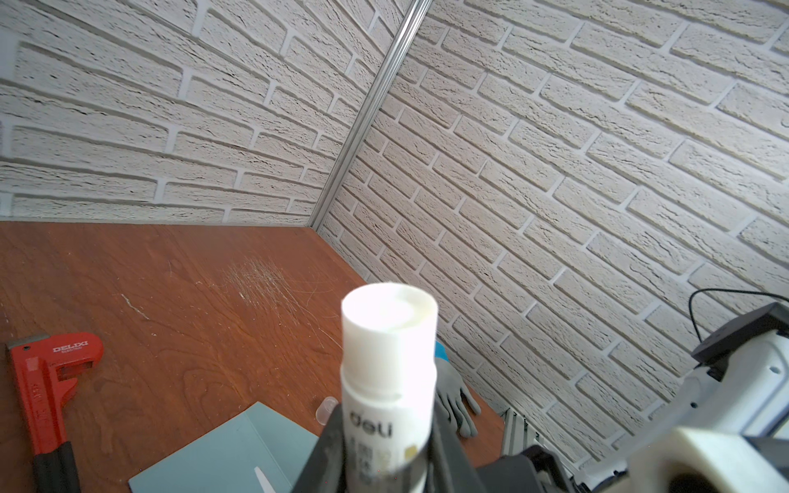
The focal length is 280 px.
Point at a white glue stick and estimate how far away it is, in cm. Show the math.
Pixel: (390, 314)
Edge pixels: (342, 387), (434, 388)
Apparent size = sqrt((434 - 342)^2 + (388 - 387)^2) = 92 px
Real size: about 2.3 cm
Depth = focal length * real size / apparent size = 280 * 2.3 / 92 = 7.0 cm
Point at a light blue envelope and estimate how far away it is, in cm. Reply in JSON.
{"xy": [261, 440], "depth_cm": 33.0}
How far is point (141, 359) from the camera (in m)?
0.329
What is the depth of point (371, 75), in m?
0.738
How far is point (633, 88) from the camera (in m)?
0.517
